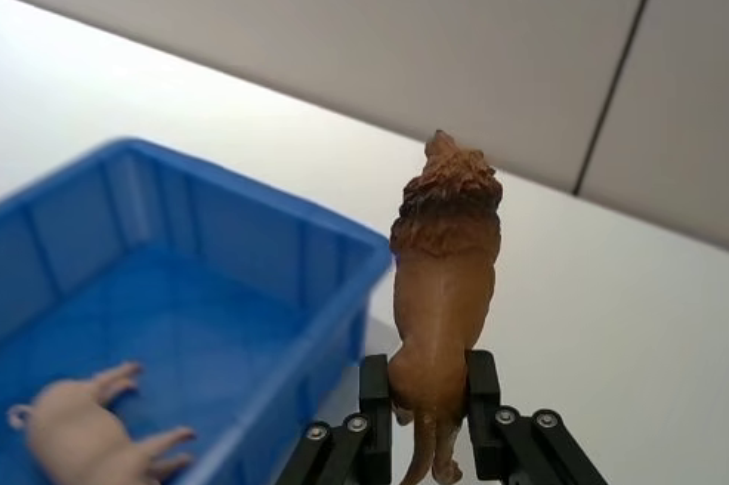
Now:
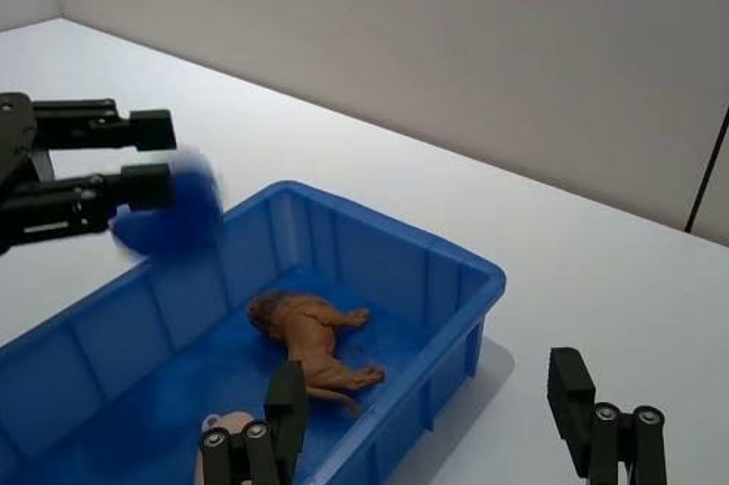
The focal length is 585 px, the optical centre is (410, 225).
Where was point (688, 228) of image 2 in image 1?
[576, 191]
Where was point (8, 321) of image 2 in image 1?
out of view
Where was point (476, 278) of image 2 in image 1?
[360, 251]
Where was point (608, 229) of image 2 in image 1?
hidden
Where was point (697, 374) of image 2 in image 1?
[591, 345]
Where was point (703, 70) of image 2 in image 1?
[595, 26]
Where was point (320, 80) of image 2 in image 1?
[177, 26]
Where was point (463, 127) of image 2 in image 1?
[343, 84]
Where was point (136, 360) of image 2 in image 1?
out of view
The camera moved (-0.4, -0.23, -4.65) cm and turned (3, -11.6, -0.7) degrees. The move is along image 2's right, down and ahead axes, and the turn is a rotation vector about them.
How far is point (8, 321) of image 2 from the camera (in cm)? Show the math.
In image 1: out of view, so can't triangulate
Estimated depth ≈ 39.5 cm
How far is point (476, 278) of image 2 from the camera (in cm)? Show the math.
In image 1: (360, 251)
Lens distortion: small
With the camera's turn undone = (360, 251) rotated by (-3, 11.6, 0.7) degrees = (478, 282)
Shift in y = 282 - 278 = 4 px, too small to triangulate
Estimated depth ≈ 33.7 cm
